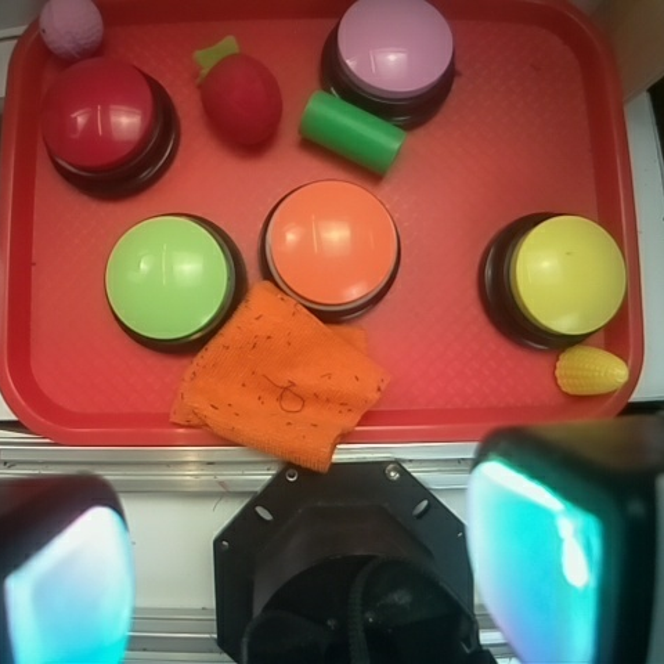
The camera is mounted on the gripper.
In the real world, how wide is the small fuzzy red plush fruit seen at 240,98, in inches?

1.8 in

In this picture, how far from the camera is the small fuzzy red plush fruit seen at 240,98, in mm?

264 mm

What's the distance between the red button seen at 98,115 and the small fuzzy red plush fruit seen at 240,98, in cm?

8.4 cm

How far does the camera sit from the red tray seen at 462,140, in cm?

30.1 cm

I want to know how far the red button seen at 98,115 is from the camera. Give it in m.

0.262 m

